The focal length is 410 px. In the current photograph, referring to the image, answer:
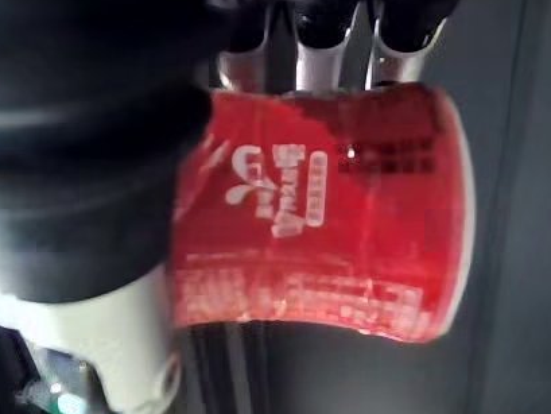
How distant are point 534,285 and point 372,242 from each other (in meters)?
0.470

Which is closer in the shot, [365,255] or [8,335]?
[365,255]

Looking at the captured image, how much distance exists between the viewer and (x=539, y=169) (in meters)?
0.418

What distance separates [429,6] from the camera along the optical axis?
9.6 centimetres

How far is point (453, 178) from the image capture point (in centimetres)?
9.5

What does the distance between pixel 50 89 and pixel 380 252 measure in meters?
0.074

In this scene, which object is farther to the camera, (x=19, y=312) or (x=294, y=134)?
(x=294, y=134)

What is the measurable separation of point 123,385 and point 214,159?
0.162ft

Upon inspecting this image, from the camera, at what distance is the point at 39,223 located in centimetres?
5.2

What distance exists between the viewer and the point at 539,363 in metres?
0.525

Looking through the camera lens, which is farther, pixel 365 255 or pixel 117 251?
pixel 365 255

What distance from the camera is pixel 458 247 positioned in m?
0.094

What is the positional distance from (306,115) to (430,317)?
0.056 meters

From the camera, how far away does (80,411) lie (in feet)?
0.241

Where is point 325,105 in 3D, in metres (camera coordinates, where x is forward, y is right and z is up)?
(0.100, 0.012, 0.025)

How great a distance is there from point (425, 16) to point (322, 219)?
0.056 metres

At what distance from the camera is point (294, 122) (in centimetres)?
9.7

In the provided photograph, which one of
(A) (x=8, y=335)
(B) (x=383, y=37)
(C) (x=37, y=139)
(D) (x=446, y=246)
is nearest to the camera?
(C) (x=37, y=139)

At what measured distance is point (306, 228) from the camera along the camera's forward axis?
3.66 inches

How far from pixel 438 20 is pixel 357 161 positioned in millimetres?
44

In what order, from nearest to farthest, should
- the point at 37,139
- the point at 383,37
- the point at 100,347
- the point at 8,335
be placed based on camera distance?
the point at 37,139 < the point at 100,347 < the point at 383,37 < the point at 8,335

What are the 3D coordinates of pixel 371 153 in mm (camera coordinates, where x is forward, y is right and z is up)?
(96, 22, 13)

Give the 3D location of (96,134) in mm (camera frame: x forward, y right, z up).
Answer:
(49, -22, 9)
